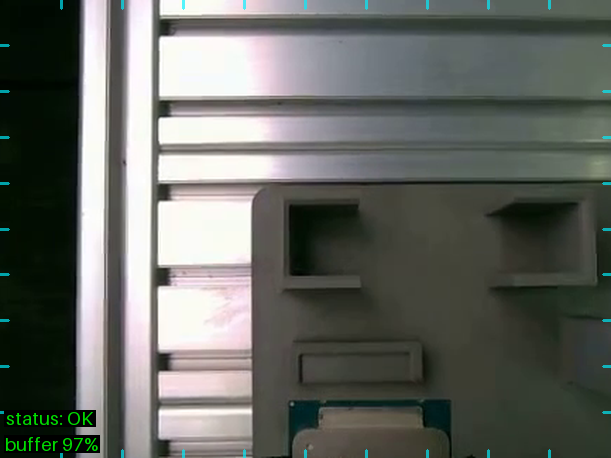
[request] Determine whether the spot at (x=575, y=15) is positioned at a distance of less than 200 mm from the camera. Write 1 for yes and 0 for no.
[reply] 0
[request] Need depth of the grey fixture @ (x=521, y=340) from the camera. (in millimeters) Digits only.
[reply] 250
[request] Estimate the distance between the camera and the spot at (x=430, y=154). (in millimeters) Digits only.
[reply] 267
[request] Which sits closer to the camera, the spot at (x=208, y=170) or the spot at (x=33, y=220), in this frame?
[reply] spot at (x=208, y=170)
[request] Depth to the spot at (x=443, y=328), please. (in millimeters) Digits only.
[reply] 252
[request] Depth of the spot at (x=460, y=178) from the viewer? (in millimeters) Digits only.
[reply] 265
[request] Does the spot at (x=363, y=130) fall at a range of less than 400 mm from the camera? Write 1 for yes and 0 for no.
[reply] 1
